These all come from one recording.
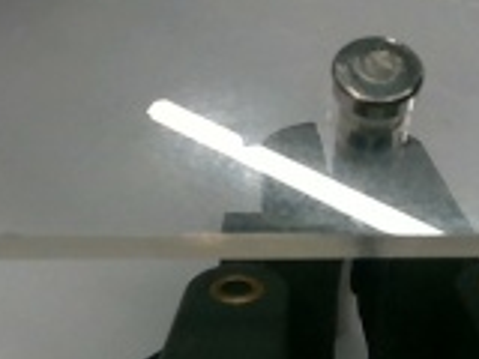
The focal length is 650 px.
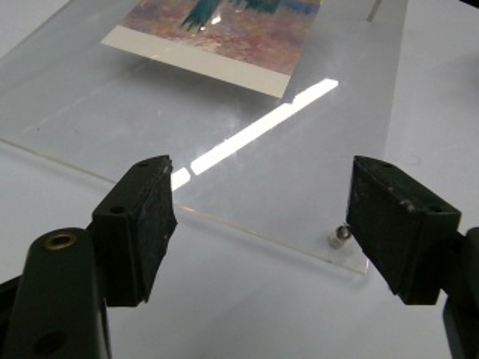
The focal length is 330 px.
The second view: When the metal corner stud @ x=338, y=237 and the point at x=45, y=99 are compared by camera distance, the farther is the point at x=45, y=99.
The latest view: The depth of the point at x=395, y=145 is 22.8 cm.
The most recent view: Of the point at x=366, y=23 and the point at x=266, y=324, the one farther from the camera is the point at x=366, y=23.
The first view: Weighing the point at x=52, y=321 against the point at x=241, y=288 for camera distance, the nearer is the point at x=241, y=288.
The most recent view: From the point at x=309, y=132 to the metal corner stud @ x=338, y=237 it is 8.6 cm.
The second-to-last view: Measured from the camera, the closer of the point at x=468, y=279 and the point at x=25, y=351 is the point at x=468, y=279.
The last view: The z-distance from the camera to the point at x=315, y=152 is 21.3 cm.
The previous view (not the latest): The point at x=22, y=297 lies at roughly 11.3 cm from the camera.
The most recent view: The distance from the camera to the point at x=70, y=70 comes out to 23.8 cm.
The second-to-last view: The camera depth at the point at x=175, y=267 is 11.9 cm.
